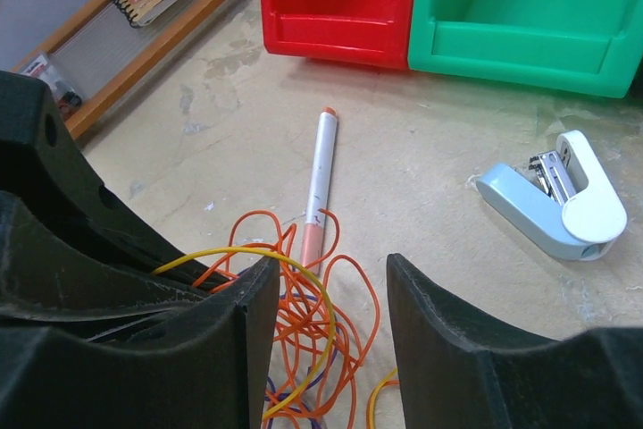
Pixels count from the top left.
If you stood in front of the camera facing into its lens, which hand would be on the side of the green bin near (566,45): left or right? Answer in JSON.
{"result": "left"}
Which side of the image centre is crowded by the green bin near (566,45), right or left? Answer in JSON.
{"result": "right"}
